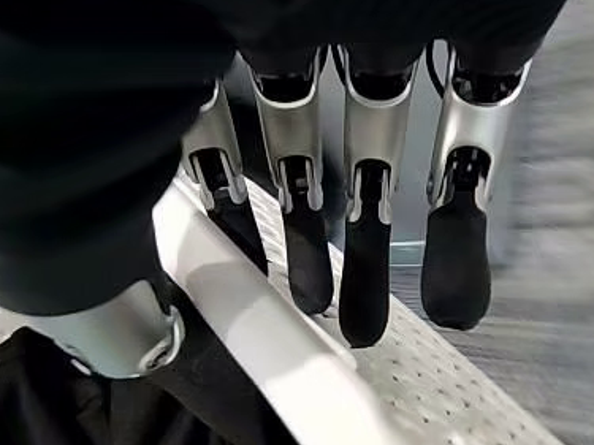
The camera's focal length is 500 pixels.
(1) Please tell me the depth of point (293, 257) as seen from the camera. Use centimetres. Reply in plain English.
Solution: The camera is separated from point (293, 257) by 14.6 centimetres.
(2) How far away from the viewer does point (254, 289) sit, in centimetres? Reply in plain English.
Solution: Seen from the camera, point (254, 289) lies at a depth of 13.0 centimetres.
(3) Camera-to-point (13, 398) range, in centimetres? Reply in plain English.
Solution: The camera sees point (13, 398) at a depth of 22.3 centimetres.
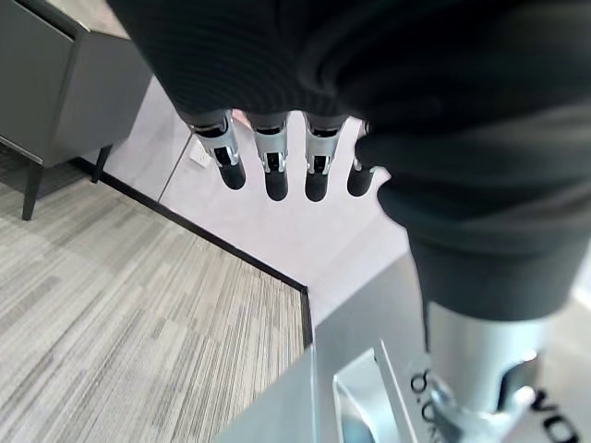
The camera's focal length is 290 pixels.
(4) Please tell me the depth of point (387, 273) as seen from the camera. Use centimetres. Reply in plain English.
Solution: The camera is separated from point (387, 273) by 23.3 centimetres.
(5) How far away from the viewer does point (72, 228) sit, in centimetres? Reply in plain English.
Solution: Seen from the camera, point (72, 228) lies at a depth of 91.8 centimetres.
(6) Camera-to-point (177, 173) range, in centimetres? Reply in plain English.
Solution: The camera sees point (177, 173) at a depth of 118.4 centimetres.
